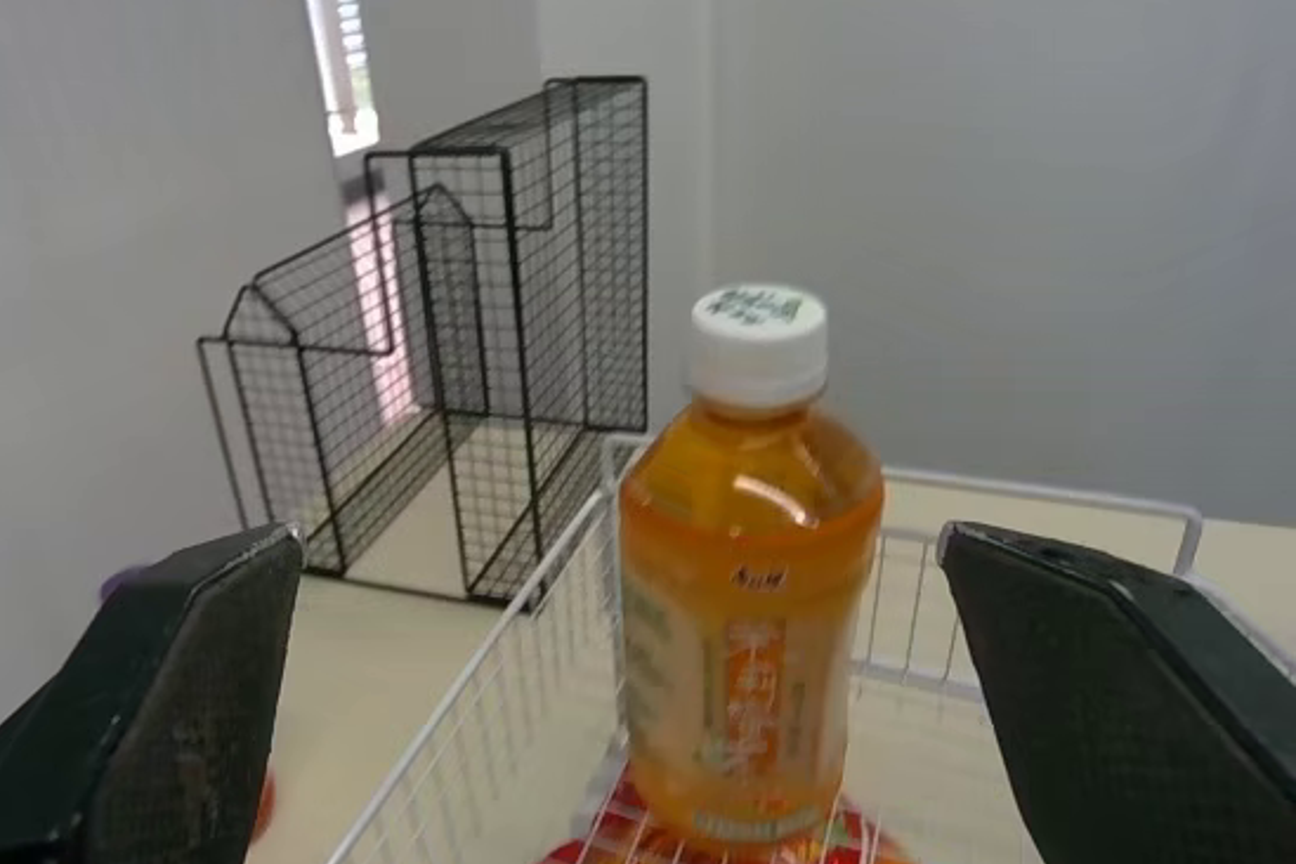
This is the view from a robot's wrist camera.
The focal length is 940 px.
Sweeping a ruler's edge bottom-to-top across the picture, which object does it meet first, the white cap located at (758, 355) or the orange bottle located at (754, 501)? The orange bottle
If a robot planned a grasp for the orange bottle located at (754, 501) assuming it was the size of the white cap located at (758, 355), would it underestimate or overestimate the object's width? Underestimate
